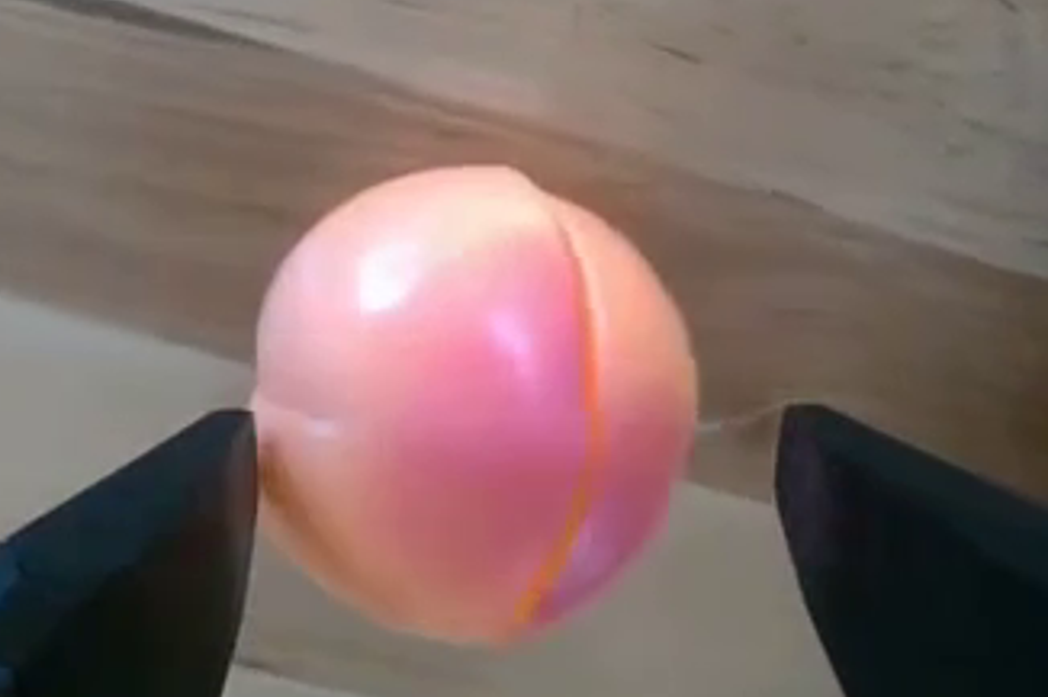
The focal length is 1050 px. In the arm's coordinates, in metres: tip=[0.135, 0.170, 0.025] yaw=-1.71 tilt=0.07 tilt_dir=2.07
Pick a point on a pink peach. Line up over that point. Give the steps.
Pink peach: at (477, 399)
Going straight down, the gripper lands at: (530, 453)
Error right in the image ≈ -0.005 m
Error up in the image ≈ 0.008 m
Image right, in the arm's axes = (cos(yaw), sin(yaw)) = (cos(-1.71), sin(-1.71)) = (-0.139, -0.990)
Image up, in the arm's axes = (-sin(yaw), cos(yaw)) = (0.990, -0.139)
Move = error right × image right + error up × image up = -0.005 × (-0.139, -0.990) + 0.008 × (0.990, -0.139) = (0.009, 0.004) m
Target = tip + move = (0.135, 0.170) + (0.009, 0.004) = (0.144, 0.174) m
Length of the move = √(0.009² + 0.004²) = 0.010 m
Already lined up (within 0.02 m)? 0.010 < 0.02, so yes
